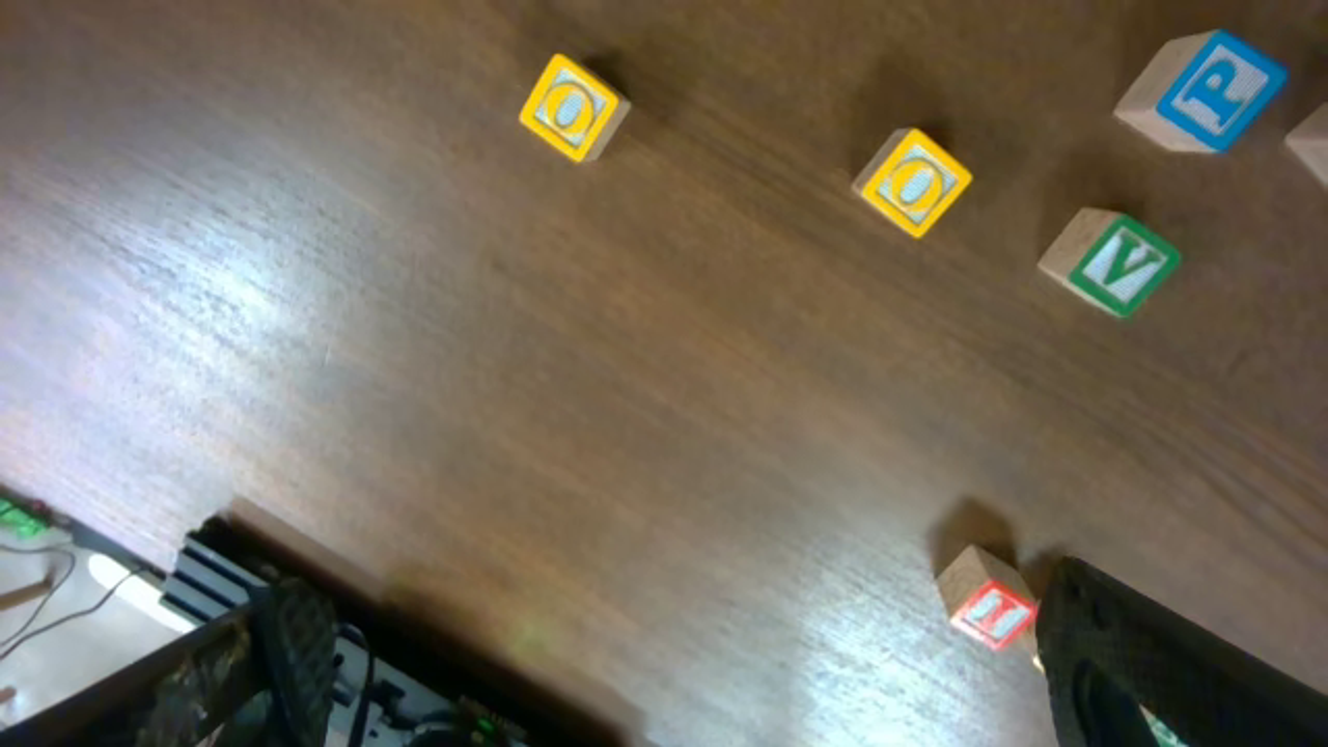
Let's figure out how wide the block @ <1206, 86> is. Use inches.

1.7

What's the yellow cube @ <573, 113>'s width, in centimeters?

3.4

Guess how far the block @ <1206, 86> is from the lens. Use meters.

0.233

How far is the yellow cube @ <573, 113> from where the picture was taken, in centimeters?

26.3

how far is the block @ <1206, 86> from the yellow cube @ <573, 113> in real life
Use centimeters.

22.6

